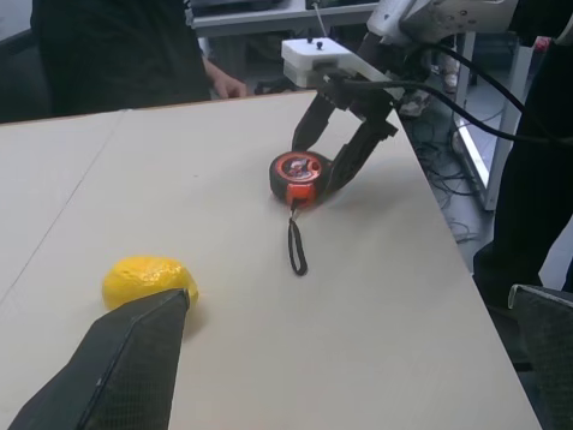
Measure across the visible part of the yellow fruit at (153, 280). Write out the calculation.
True span ≈ 6.9 cm
Endpoints: (103, 284), (193, 278)
Apparent span = sqrt((193 - 103)^2 + (284 - 278)^2) = 90 px
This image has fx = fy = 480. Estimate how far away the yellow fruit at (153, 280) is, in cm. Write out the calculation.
Distance = focal length * true span / apparent span = 480 * 6.9 / 90 = 36.8 cm
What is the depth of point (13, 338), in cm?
38.0
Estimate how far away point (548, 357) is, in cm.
8.9
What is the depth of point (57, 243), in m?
0.48
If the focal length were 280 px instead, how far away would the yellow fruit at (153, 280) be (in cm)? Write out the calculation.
Distance = focal length * true span / apparent span = 280 * 6.9 / 90 = 21.5 cm
